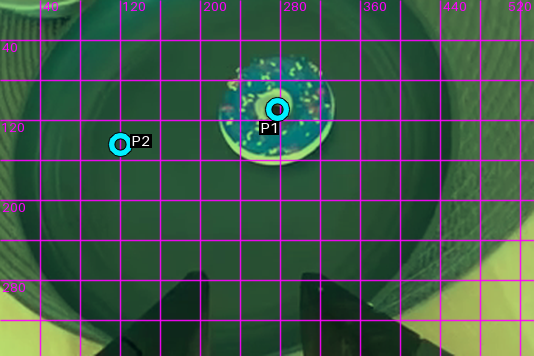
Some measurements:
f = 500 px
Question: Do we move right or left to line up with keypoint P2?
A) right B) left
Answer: B

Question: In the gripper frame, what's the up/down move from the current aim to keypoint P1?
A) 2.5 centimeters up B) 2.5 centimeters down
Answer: A

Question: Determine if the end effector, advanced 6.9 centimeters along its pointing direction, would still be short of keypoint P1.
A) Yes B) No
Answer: A

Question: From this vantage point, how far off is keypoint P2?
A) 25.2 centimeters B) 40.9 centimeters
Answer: A

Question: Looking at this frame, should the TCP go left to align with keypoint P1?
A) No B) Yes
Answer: A

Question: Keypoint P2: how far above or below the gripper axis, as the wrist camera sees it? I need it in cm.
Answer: 0.3 centimeters up

